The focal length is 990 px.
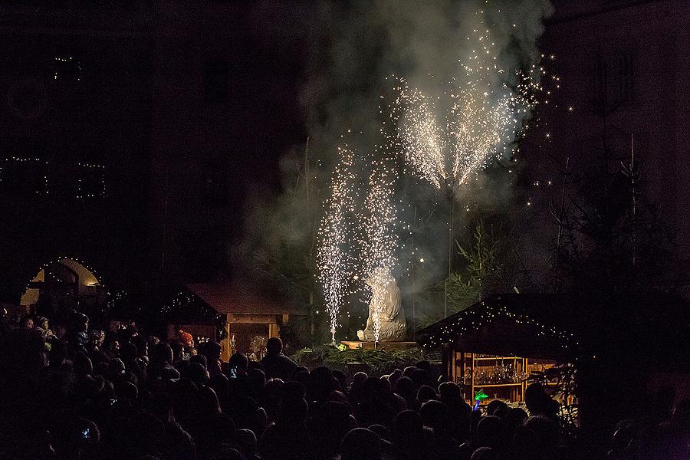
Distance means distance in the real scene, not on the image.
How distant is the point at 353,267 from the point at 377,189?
2.79 m

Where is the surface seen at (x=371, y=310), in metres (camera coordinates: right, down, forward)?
(0.65, 2.00, 24.34)

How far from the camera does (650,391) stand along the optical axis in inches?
513

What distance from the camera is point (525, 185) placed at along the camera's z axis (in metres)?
29.7

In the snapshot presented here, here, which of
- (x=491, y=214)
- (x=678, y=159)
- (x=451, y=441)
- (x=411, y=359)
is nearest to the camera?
(x=451, y=441)

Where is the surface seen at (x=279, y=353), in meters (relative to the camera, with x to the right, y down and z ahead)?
(-0.88, 1.66, 13.22)

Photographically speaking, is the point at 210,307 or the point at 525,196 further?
the point at 525,196

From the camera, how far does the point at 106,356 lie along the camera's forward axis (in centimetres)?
1373

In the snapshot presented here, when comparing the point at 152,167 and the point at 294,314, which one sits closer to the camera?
the point at 294,314

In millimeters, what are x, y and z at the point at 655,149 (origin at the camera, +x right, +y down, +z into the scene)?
(8090, -2110, 25719)

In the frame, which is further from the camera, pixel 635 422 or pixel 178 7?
pixel 178 7

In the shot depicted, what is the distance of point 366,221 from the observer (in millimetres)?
30359

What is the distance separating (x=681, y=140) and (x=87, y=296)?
18.8 m

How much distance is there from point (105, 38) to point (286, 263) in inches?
387

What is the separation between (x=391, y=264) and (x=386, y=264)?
0.18 meters

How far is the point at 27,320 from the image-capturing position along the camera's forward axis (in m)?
17.0

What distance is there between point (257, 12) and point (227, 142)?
4267mm

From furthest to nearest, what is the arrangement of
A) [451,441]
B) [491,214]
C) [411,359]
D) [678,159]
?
[491,214], [678,159], [411,359], [451,441]

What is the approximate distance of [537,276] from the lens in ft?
91.4

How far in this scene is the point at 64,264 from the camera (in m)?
33.0

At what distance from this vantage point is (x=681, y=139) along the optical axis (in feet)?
82.7

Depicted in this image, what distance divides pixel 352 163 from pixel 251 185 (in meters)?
3.35

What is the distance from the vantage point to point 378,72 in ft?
102
